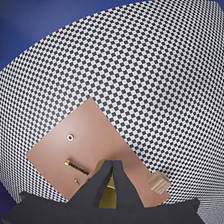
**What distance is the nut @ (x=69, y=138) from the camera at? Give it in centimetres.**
That's 28.0 centimetres.

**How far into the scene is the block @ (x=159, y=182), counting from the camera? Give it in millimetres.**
Depth: 252 millimetres.

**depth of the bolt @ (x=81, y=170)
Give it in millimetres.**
I'd estimate 281 millimetres.

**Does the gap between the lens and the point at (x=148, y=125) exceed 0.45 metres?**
no

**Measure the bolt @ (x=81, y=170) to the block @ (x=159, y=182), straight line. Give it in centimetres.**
Straight line: 18.9 centimetres.

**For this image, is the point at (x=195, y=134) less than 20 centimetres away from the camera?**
no

